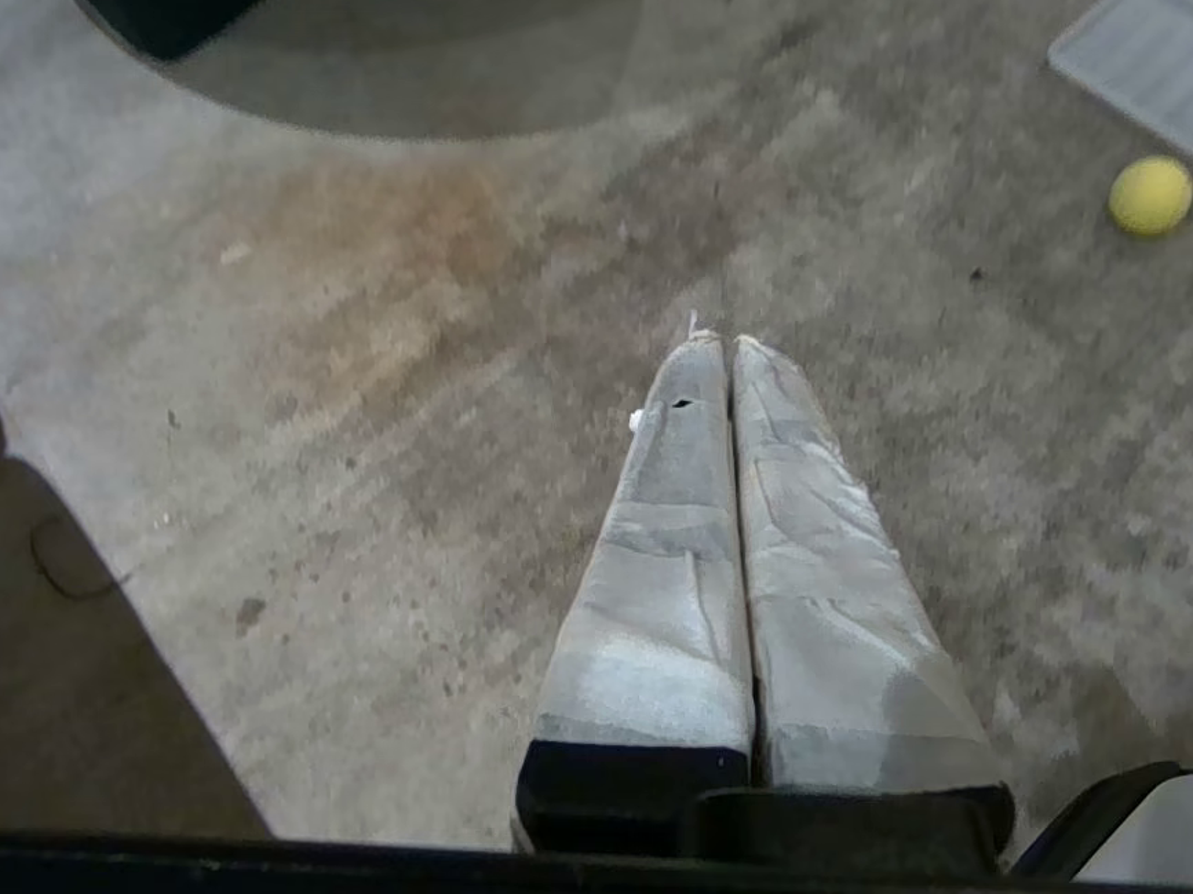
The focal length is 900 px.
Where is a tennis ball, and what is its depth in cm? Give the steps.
Pixel: (1150, 193)
Endpoints: (1150, 157), (1150, 236)
Size in pixels = 236 − 157 = 79 px
Physical size ≈ 6.8 cm
Distance from the camera = focal length × physical size ÷ size in pixels = 900 × 6.8 ÷ 79 = 77.5 cm
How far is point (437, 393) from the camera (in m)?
0.776
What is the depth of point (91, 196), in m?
0.879
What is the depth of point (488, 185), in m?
0.865
